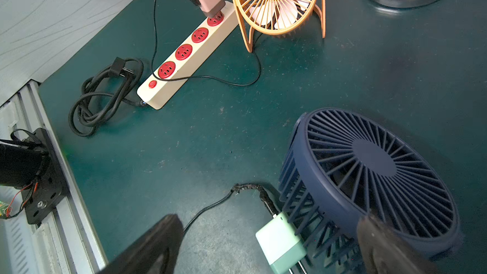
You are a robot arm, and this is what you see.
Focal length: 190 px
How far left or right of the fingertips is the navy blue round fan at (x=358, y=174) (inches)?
Right by 2.8 in
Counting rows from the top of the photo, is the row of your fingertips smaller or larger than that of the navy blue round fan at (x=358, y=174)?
Larger
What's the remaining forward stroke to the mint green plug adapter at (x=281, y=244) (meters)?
0.062 m
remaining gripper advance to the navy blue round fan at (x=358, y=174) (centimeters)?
4.8 cm
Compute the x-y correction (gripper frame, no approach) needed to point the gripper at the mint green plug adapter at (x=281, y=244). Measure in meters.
Right by 0.016 m, then down by 0.115 m
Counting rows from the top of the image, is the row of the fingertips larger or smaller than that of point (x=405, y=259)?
Smaller
